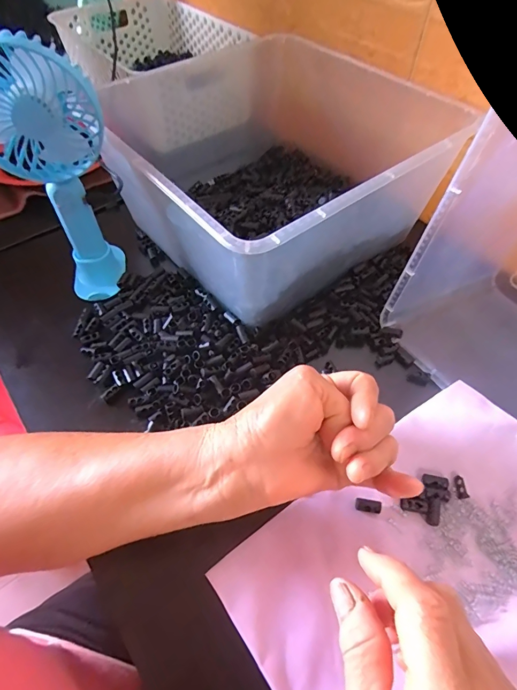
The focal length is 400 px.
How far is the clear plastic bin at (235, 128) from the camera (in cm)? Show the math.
Edge pixels: (104, 123), (480, 123)
Actual size ~ 43.4 cm
Size in pixels = 480 - 104 = 376 px
Depth = focal length * actual size / size in pixels = 400 * 43.4 / 376 = 46.2 cm
